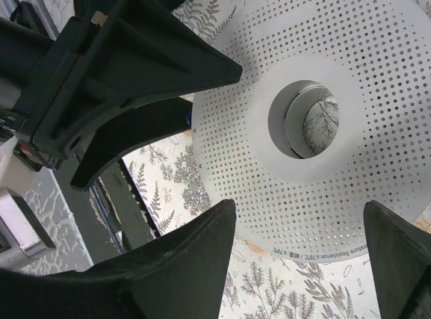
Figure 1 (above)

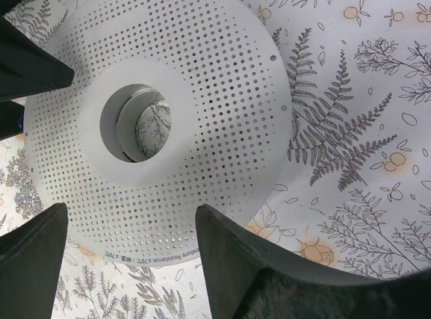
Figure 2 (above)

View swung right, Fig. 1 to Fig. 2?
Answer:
yes
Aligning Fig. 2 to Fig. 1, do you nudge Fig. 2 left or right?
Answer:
right
